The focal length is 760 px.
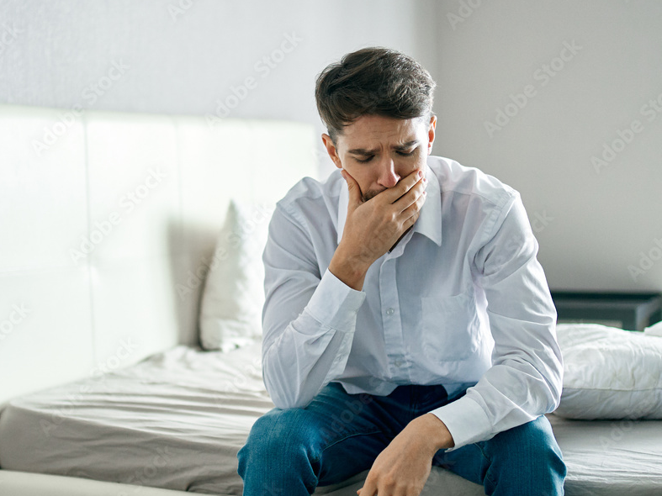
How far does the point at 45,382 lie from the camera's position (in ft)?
5.71

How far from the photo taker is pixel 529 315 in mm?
1223

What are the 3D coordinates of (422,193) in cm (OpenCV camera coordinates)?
(16, -9, 132)

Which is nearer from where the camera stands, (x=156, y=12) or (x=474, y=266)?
(x=474, y=266)

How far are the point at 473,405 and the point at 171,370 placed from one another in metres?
1.00

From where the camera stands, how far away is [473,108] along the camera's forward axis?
378cm

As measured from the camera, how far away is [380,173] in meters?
1.30

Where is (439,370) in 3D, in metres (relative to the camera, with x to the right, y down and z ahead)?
(0.19, 0.21, 1.33)

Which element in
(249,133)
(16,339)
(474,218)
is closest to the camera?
(474,218)

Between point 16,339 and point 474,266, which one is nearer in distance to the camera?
point 474,266

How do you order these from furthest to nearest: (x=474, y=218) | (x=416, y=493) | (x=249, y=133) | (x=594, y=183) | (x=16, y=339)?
(x=594, y=183)
(x=249, y=133)
(x=16, y=339)
(x=474, y=218)
(x=416, y=493)

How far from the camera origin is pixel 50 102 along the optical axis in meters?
1.83

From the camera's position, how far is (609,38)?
343cm

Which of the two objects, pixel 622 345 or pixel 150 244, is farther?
pixel 150 244

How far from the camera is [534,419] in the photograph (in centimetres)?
117

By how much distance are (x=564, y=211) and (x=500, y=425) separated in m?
2.61

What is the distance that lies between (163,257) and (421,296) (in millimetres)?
993

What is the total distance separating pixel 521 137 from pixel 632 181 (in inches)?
21.3

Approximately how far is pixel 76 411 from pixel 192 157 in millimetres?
889

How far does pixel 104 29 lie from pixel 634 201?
243 cm

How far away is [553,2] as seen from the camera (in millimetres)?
3555

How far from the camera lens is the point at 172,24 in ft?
7.45

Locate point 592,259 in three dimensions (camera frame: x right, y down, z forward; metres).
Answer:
(1.20, 0.05, 3.53)
